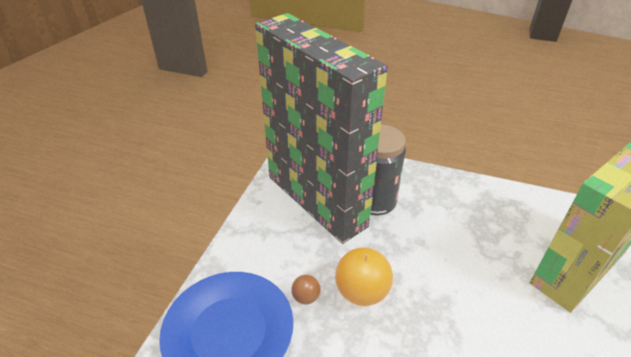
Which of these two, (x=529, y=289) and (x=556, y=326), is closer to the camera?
(x=556, y=326)

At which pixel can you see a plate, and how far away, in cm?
[228, 319], 59.3 cm

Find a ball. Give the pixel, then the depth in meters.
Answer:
(306, 289), 0.589 meters

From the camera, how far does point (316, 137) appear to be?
0.615 m

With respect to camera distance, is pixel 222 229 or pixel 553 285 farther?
pixel 222 229

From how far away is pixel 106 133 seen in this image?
2335 mm

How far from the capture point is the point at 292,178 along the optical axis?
72.9 cm

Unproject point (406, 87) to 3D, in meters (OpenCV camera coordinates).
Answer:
(0.538, -0.538, 2.673)

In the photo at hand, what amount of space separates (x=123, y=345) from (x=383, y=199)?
3.869 ft

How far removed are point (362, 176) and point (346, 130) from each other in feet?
0.309

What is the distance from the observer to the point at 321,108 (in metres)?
0.575

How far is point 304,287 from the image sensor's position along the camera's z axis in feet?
1.937

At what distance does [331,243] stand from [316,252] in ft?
0.094

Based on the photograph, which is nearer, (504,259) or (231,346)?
(231,346)

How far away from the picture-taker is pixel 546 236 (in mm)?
703

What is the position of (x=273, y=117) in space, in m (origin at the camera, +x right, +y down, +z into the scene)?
(-0.064, -0.093, 0.692)

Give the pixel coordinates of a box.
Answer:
(321, 121)

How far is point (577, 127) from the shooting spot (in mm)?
2371

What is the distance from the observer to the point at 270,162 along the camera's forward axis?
2.532ft

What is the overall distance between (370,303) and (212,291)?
21.4 cm
